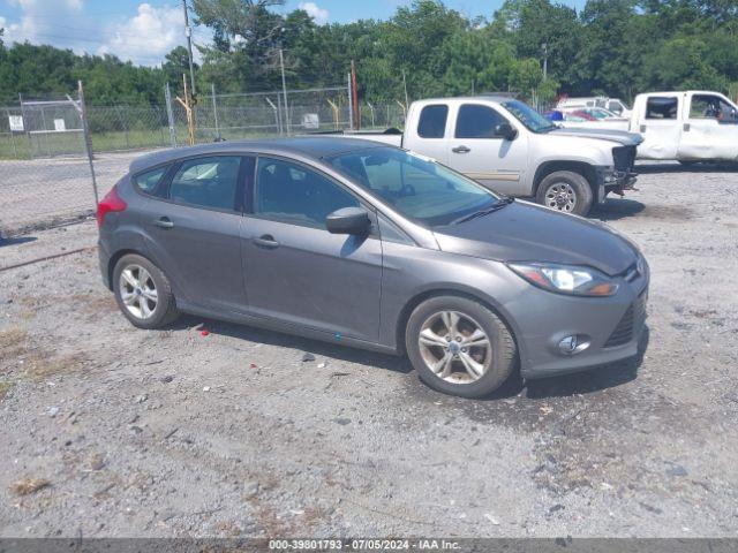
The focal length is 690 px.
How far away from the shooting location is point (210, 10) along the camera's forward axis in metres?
46.3

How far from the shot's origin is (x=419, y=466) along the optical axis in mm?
3697

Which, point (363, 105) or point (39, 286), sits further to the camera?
point (363, 105)

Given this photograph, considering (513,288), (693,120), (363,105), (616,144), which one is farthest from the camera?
(363,105)

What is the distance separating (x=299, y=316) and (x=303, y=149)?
1.24m

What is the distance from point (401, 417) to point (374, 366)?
31.5 inches

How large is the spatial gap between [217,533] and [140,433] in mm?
1187

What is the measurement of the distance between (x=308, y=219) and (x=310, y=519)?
2199 millimetres

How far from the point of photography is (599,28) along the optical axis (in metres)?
76.6

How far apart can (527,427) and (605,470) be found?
0.56 meters

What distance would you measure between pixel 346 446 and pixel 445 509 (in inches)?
31.5

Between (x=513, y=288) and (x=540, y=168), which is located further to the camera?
(x=540, y=168)

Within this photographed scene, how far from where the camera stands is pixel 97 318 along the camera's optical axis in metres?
6.31

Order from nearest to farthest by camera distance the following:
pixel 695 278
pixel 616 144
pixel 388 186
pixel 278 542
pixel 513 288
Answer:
1. pixel 278 542
2. pixel 513 288
3. pixel 388 186
4. pixel 695 278
5. pixel 616 144

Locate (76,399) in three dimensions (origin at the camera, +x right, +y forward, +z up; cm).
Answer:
(-196, 464, -82)

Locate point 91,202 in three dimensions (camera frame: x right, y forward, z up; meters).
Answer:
(-5.38, 13.43, 1.44)

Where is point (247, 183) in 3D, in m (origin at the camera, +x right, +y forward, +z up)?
(-0.90, 5.15, 0.69)

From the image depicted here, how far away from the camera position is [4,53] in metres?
50.9

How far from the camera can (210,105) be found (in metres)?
31.1

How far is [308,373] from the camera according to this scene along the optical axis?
490cm

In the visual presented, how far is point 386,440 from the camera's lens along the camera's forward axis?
3963 mm

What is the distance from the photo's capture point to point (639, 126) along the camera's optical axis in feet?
51.0
